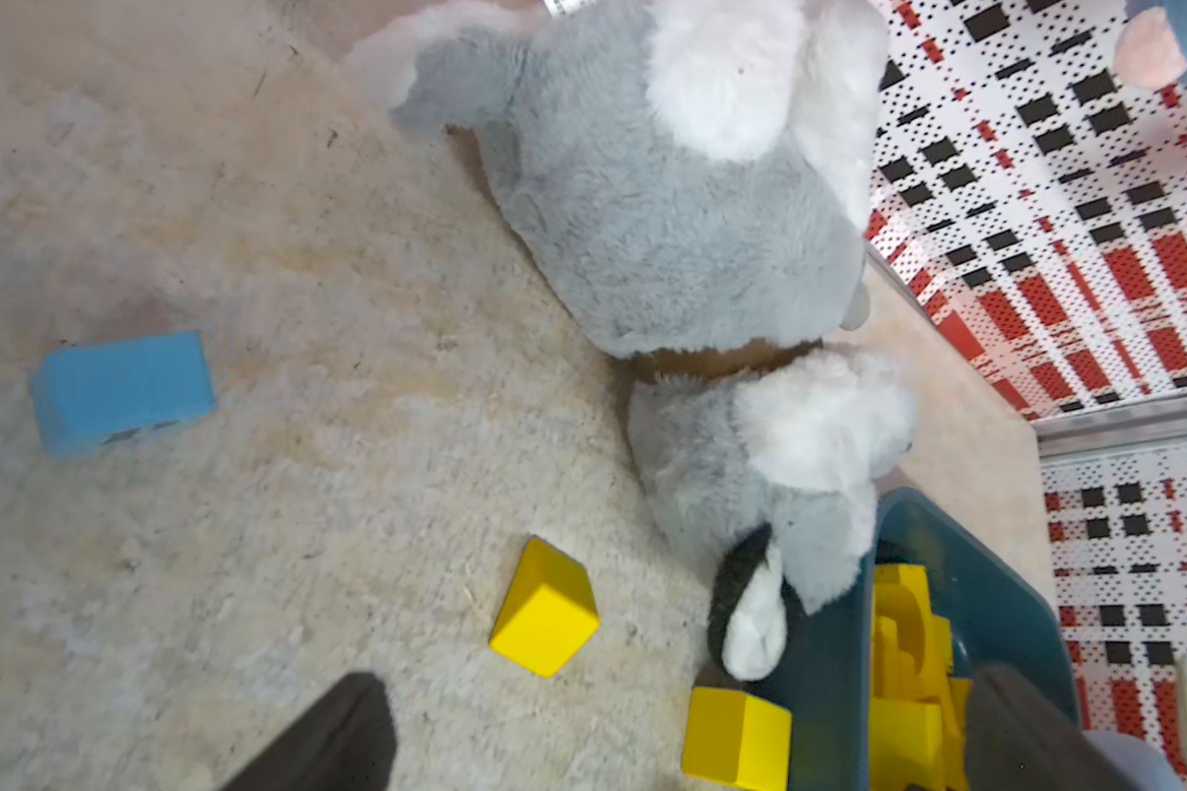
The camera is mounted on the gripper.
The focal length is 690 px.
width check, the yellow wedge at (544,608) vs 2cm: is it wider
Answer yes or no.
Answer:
yes
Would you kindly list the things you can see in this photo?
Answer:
I can see two grey and white plush toys, a light blue block, several yellow blocks, a dark teal bin, and a red, black and white checked pattern at the side.
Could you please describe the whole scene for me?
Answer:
Two soft grey and white plush toys rest on a mottled beige surface, with a light blue block and a couple of yellow blocks lying nearby. A dark teal bin holding more yellow pieces is at the lower right, next to a red, black and white checked pattern. The dark tips of a gripper show at the bottom edge.
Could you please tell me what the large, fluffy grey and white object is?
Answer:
It is a plush stuffed toy.
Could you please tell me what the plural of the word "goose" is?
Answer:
The plural of "goose" is "geese".
